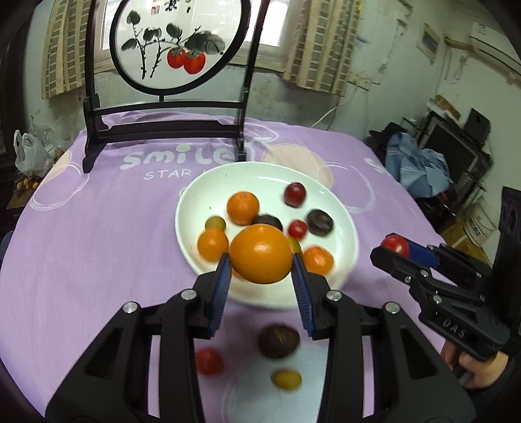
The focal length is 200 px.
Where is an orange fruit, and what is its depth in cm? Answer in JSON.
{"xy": [261, 254], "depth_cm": 10.1}
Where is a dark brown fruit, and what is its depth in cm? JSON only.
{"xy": [279, 341], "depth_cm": 16.3}
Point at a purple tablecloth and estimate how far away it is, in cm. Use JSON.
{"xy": [98, 227], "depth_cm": 21.7}
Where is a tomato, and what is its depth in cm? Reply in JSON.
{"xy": [396, 244], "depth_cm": 13.5}
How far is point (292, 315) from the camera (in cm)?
20.4
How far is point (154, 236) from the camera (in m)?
0.237
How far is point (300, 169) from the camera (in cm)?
40.5
